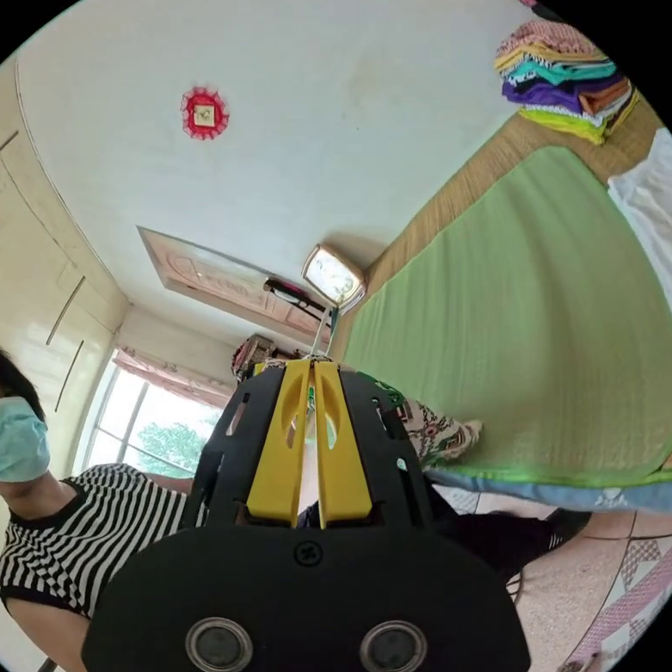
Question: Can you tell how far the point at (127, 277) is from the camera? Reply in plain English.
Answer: Looking through the camera, the point at (127, 277) is about 263.9 centimeters away.

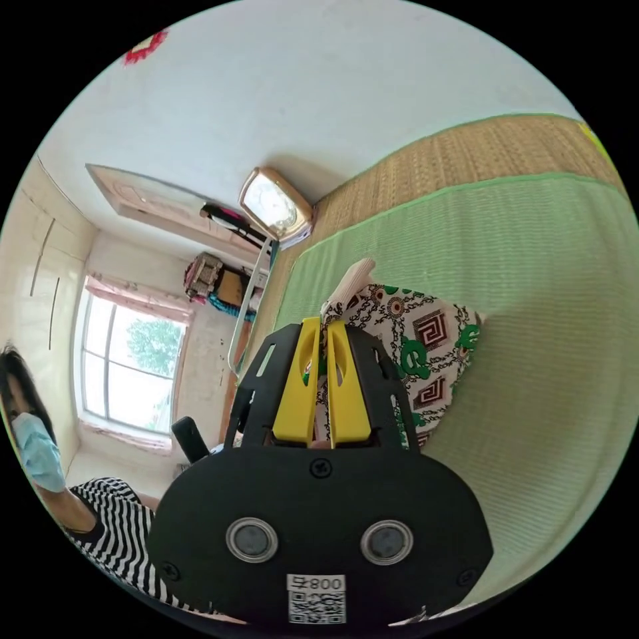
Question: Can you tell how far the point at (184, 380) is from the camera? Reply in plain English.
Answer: Looking through the camera, the point at (184, 380) is about 273.8 centimeters away.

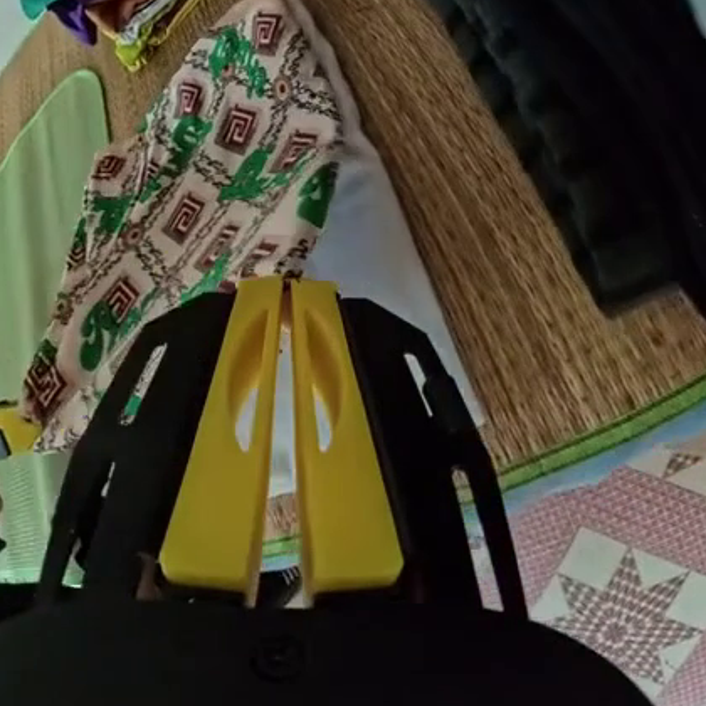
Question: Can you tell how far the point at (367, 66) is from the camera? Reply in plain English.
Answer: Looking through the camera, the point at (367, 66) is about 38.1 centimeters away.

